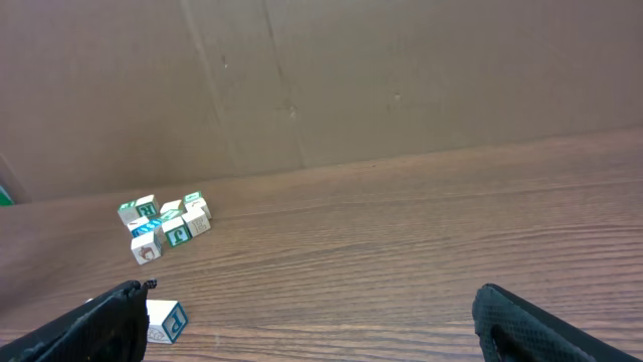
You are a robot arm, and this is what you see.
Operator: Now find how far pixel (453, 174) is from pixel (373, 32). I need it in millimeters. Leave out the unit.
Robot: 260
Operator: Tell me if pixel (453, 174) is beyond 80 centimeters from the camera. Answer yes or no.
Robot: No.
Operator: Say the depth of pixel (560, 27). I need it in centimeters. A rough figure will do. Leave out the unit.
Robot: 48
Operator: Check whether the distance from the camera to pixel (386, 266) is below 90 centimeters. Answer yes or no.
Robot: Yes.
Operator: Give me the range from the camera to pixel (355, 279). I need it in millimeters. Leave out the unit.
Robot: 352
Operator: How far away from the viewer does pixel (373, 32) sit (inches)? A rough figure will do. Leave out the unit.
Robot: 21
